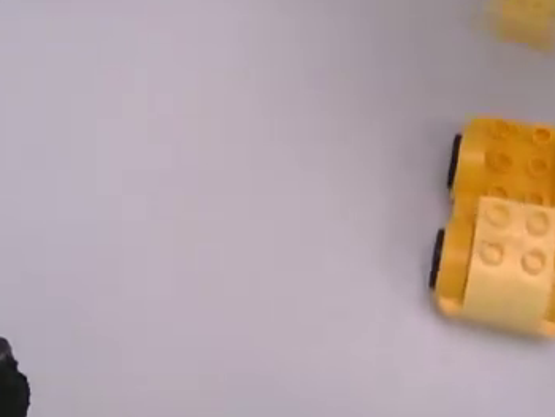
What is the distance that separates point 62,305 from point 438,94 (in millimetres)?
213

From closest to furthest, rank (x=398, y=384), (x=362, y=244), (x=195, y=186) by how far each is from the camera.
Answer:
(x=398, y=384), (x=362, y=244), (x=195, y=186)

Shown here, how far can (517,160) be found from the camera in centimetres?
26.9

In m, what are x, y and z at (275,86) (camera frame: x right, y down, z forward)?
(-0.001, -0.066, 0.328)

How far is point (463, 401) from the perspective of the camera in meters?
0.262

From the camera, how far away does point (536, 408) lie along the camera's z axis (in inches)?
10.09

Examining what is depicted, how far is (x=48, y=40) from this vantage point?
0.365 meters

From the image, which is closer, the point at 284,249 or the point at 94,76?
the point at 284,249

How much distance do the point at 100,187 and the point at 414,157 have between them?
6.34 inches

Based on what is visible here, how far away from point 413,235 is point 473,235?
0.150 feet

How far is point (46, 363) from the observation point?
29.9cm

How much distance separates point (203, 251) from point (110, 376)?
0.069 metres

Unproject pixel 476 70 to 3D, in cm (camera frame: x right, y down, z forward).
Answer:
(10.4, -7.2, 31.2)

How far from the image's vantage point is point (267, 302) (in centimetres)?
29.1

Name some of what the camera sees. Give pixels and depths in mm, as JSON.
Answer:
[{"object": "paler yellow block", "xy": [512, 259], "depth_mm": 238}]

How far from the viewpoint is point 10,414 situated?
3.83 inches

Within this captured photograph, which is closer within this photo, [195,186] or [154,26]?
[195,186]

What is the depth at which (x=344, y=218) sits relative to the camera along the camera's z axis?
0.298 metres
